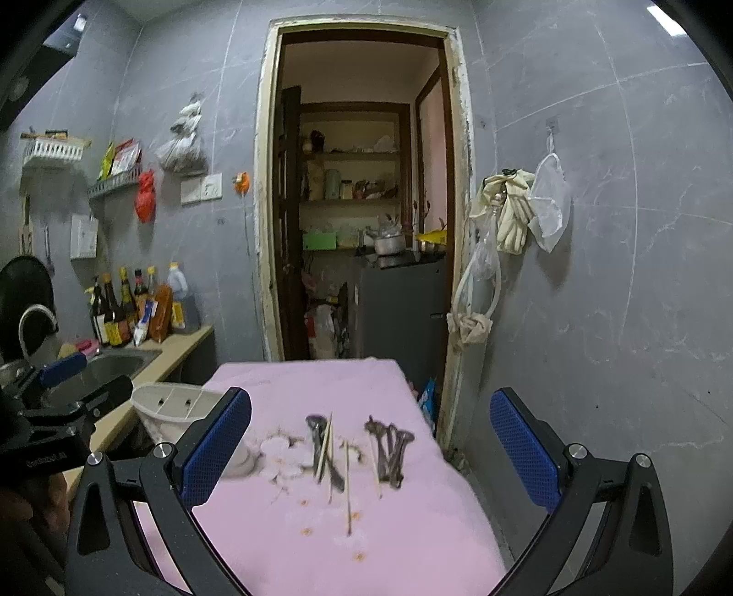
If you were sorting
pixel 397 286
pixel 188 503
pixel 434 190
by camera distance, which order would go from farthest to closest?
pixel 434 190 → pixel 397 286 → pixel 188 503

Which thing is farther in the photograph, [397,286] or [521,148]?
[397,286]

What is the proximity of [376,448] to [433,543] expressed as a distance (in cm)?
20.2

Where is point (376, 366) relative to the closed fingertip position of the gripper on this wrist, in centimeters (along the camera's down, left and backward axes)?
(10.5, -1.9, -57.0)

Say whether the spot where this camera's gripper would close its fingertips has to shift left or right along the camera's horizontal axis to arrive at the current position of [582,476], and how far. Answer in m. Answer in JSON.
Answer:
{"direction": "right", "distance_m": 0.058}

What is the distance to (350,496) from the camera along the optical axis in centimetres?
32.2

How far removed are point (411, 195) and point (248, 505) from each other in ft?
6.974

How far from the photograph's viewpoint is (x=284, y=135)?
4.831 ft

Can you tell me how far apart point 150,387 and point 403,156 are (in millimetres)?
2157

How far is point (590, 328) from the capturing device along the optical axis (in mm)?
511

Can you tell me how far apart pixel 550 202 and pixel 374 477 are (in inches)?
26.42

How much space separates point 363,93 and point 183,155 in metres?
1.703

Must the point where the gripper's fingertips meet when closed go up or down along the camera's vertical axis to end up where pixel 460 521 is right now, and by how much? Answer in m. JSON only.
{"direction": "down", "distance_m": 0.233}

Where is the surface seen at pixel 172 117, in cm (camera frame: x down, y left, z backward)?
(-73.4, 74.9, -68.7)

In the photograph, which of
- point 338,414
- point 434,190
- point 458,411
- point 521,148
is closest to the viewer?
point 338,414

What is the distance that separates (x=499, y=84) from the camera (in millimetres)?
693

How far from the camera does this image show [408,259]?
1462mm

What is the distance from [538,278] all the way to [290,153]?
1.554 m

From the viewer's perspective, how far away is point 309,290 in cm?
205.0

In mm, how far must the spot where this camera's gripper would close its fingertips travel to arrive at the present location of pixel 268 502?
316

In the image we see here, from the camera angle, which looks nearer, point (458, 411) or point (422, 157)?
point (458, 411)

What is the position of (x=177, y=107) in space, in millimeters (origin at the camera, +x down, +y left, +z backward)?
(-772, 733, -677)

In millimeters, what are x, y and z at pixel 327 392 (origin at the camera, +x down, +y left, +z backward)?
(178, 87, -581)

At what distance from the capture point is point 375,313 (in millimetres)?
1376

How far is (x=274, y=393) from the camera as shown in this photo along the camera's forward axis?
559mm

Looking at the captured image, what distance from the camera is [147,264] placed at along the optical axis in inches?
33.25

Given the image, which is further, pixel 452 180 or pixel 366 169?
pixel 366 169
